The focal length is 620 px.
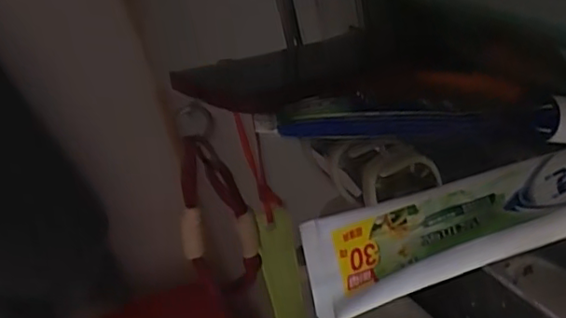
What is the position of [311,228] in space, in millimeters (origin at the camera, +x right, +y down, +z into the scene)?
(13, 30, 272)

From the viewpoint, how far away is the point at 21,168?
47.83 inches

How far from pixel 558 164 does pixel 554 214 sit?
2.9cm

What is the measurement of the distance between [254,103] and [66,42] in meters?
0.89

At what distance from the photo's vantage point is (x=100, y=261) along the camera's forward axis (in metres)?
1.30

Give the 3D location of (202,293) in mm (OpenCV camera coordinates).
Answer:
(-164, 281, 1306)

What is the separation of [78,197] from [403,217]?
109.9 centimetres

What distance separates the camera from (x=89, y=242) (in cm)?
128.8

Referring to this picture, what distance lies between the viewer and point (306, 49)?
42.8 cm

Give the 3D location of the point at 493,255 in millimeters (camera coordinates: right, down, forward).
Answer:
(80, 37, 226)

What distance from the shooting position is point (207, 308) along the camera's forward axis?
125.9 cm

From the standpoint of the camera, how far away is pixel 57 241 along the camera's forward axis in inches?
49.83

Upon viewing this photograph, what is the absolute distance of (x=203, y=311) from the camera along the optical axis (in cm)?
127.6

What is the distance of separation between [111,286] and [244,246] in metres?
1.00

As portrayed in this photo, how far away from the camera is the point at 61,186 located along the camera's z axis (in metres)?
1.25

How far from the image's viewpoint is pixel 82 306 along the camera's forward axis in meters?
1.29

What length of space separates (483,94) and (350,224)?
134 mm

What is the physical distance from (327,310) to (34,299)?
1.15m
